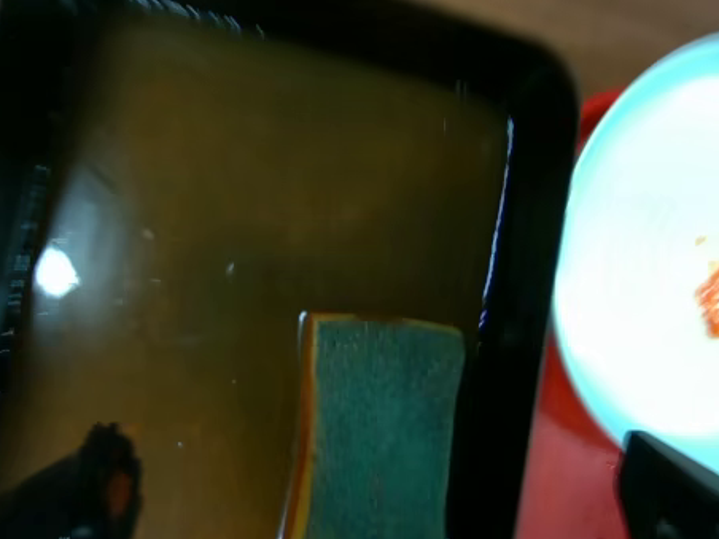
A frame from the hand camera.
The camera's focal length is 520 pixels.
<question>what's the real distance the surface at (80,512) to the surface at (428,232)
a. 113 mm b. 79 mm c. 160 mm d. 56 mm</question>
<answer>c</answer>
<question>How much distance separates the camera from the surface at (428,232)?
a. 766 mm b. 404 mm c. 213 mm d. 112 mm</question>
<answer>c</answer>
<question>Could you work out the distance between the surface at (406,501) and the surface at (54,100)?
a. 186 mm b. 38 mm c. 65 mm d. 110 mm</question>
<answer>a</answer>
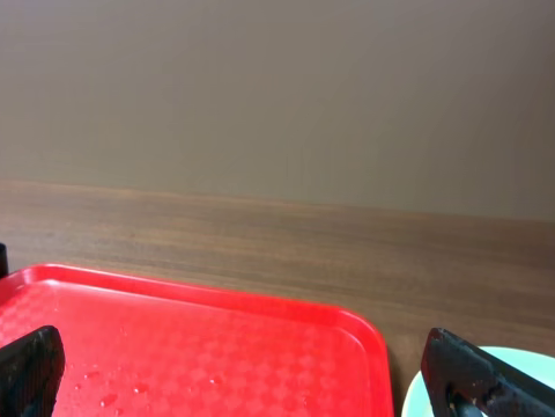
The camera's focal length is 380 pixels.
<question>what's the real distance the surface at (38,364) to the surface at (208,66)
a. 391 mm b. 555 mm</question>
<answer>b</answer>
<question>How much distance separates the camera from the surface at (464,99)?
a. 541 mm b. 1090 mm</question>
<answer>a</answer>
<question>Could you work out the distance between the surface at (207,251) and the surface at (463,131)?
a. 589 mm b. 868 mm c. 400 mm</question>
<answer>c</answer>
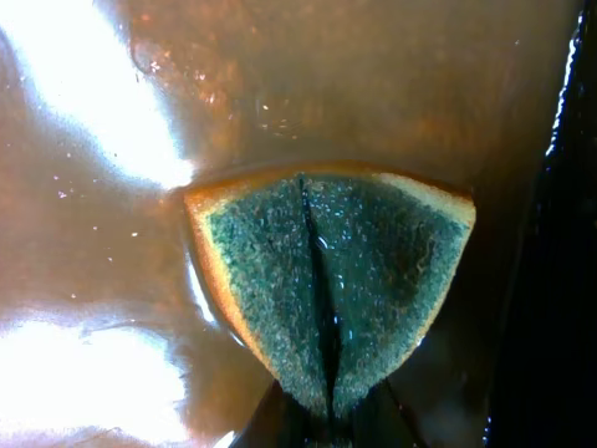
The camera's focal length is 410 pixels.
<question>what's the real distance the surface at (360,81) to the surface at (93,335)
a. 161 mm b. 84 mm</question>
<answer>b</answer>
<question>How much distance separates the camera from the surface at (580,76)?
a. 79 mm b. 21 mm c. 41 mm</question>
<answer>a</answer>
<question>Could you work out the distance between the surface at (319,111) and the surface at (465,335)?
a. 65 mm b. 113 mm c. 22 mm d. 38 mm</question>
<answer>a</answer>
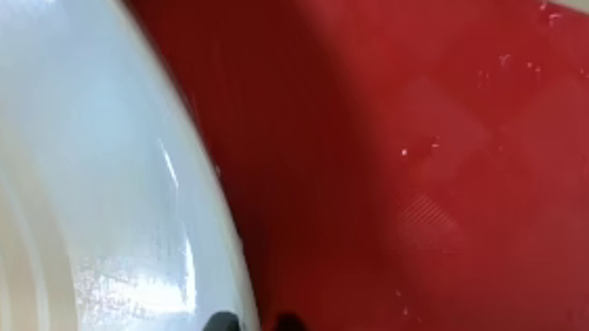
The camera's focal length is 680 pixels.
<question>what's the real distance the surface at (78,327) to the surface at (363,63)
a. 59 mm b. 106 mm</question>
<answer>a</answer>
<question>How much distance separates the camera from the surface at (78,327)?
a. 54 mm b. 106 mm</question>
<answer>b</answer>
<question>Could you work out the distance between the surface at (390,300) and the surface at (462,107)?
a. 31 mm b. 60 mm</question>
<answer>a</answer>
